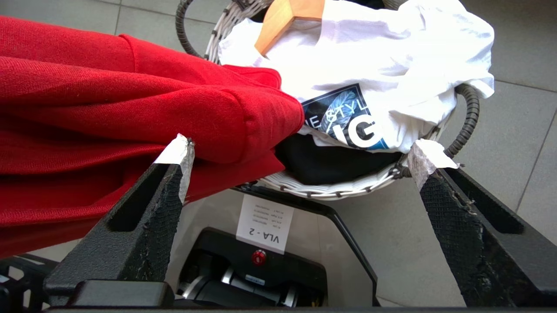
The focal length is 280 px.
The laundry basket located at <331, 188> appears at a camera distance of 0.448 meters.
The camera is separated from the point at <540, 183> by 0.658 meters.
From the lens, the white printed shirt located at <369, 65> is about 0.389 meters away.
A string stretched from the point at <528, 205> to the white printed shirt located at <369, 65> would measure 0.596 meters.
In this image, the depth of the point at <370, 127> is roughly 0.401 meters.
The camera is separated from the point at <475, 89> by 0.343 meters.
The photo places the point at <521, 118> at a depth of 0.657 meters.
